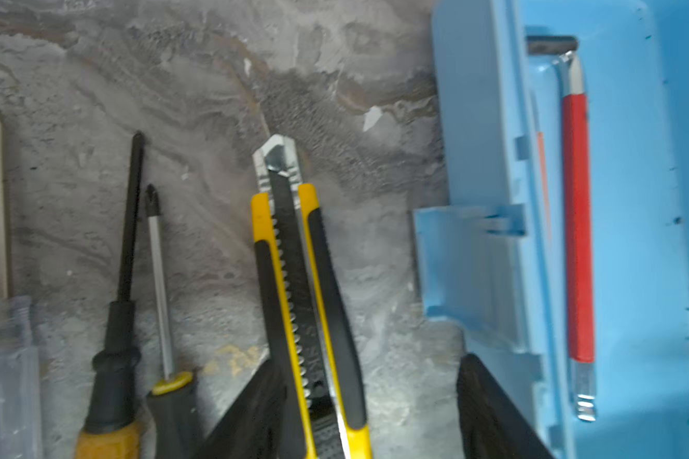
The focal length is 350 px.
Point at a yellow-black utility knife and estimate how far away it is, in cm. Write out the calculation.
Pixel: (326, 448)
Endpoints: (263, 314), (343, 304)
Apparent span = √((343 - 263)² + (314 - 304)²) = 81 px
Actual span ≈ 3.3 cm
Depth = focal length × actual span / apparent span = 350 × 3.3 / 81 = 14.3 cm
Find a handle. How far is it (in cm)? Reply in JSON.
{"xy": [105, 452], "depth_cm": 12.7}
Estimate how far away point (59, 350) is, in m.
0.141
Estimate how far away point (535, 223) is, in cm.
10.5
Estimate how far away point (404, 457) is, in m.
0.165
